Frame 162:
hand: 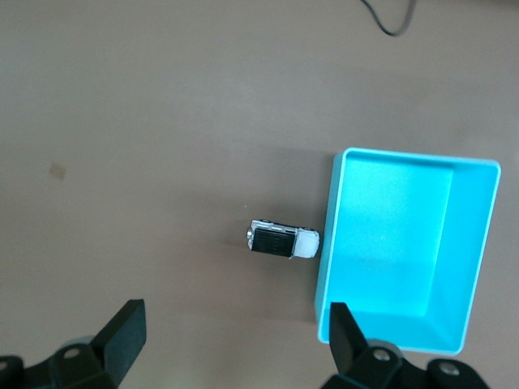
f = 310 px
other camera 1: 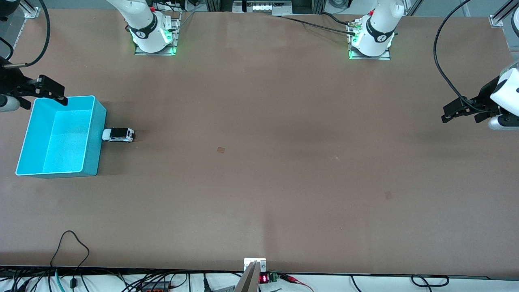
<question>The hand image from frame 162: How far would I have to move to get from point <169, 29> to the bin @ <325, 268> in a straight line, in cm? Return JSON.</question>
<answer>{"value_cm": 48.8}</answer>
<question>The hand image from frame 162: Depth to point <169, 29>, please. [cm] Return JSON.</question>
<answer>{"value_cm": 54.2}</answer>
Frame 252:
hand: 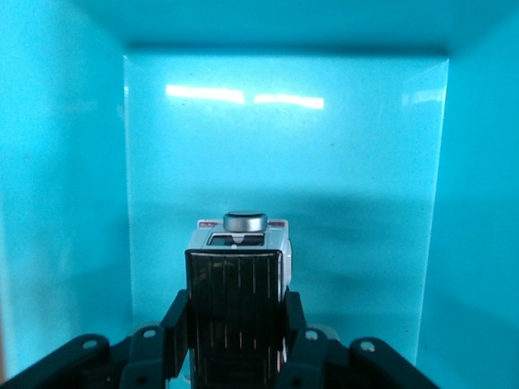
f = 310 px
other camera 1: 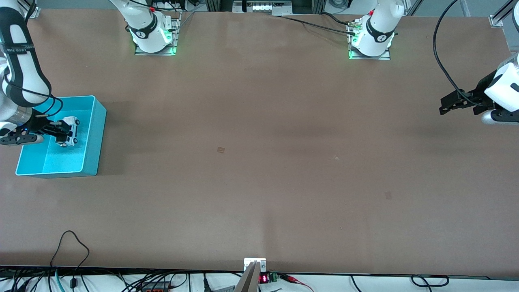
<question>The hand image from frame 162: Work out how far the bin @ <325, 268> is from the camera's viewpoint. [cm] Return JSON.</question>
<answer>{"value_cm": 51.3}</answer>
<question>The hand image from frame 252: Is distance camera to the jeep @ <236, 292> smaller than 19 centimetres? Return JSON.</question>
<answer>{"value": true}</answer>
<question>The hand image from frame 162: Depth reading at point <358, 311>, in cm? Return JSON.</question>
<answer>{"value_cm": 60.6}</answer>
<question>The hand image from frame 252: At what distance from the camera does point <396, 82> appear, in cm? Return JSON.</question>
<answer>{"value_cm": 20.9}</answer>
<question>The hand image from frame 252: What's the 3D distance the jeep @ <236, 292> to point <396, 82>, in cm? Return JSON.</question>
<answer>{"value_cm": 17.1}</answer>
